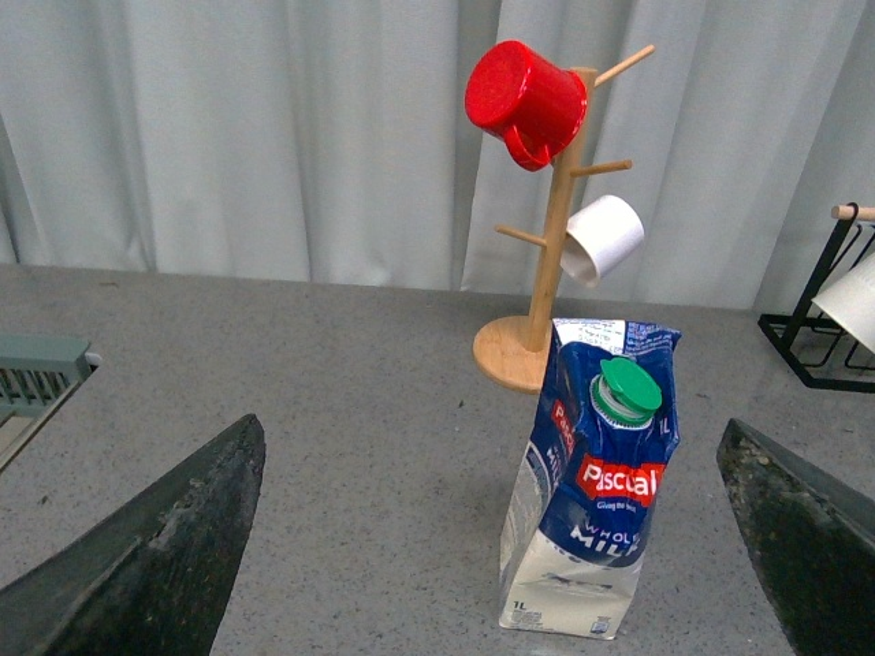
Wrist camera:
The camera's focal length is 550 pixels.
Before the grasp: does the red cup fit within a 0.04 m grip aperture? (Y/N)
N
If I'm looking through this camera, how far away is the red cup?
Roughly 0.387 m
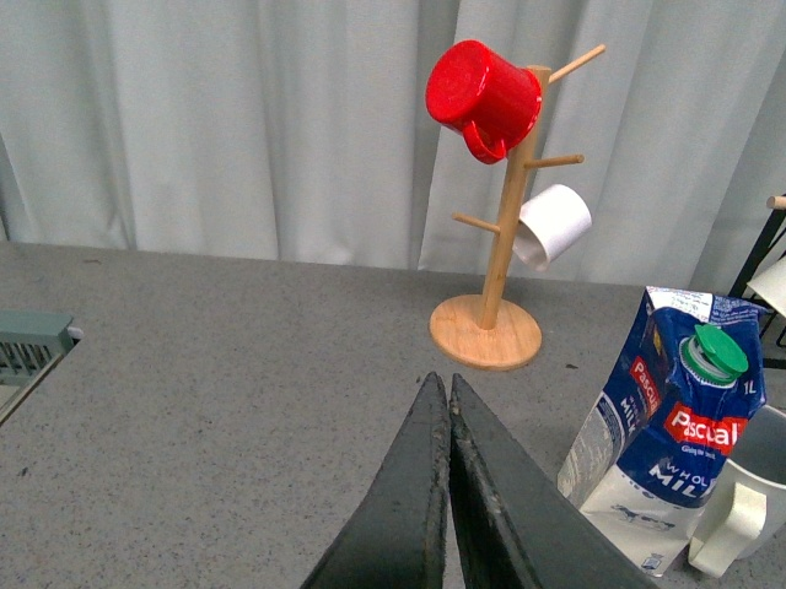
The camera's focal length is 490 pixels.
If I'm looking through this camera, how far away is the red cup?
Roughly 0.365 m
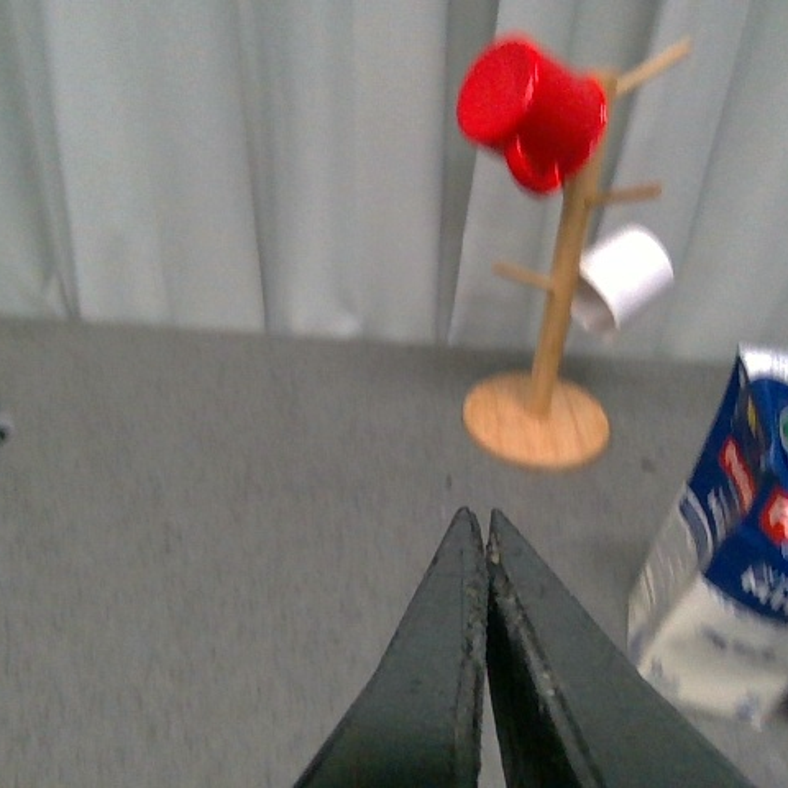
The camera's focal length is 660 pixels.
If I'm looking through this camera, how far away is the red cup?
Roughly 0.375 m
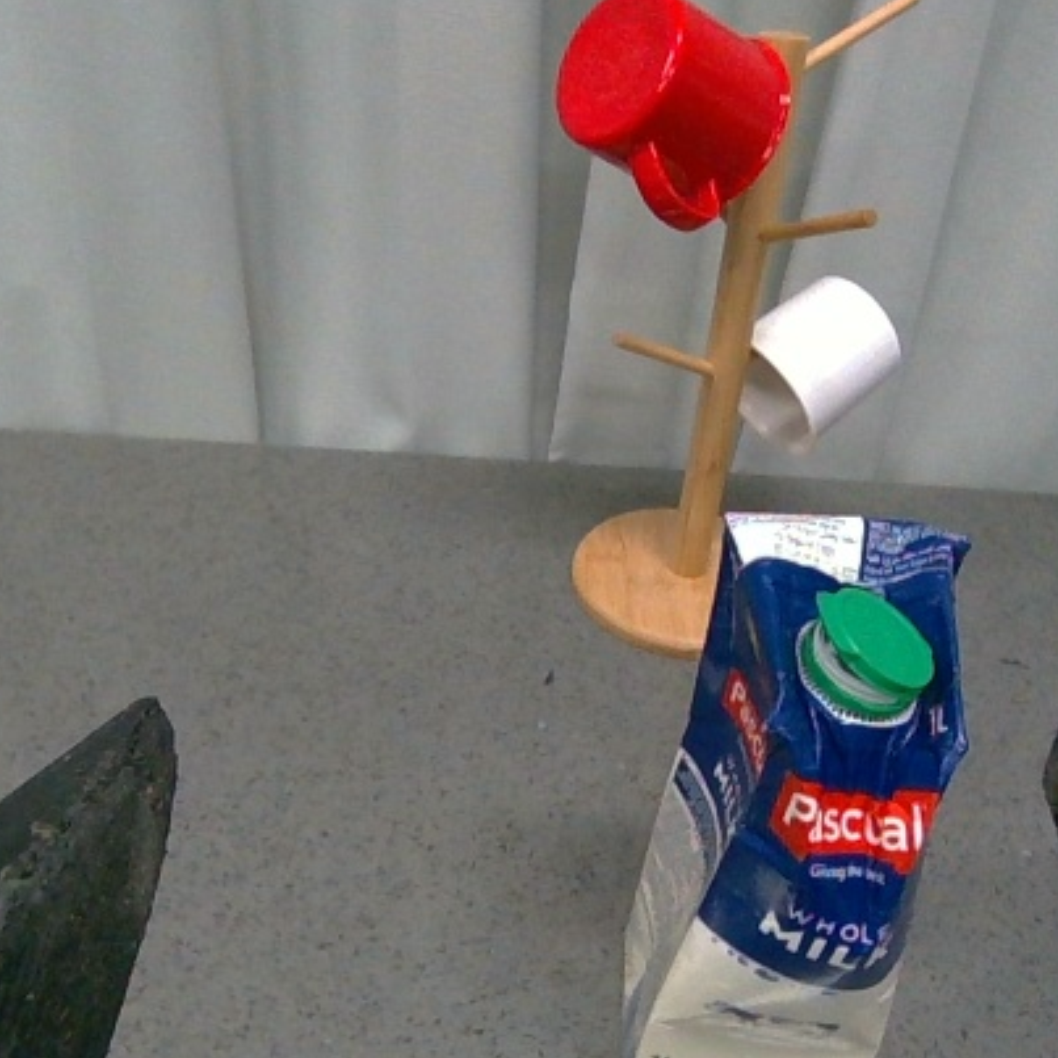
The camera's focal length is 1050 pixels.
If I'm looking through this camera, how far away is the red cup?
Roughly 0.385 m
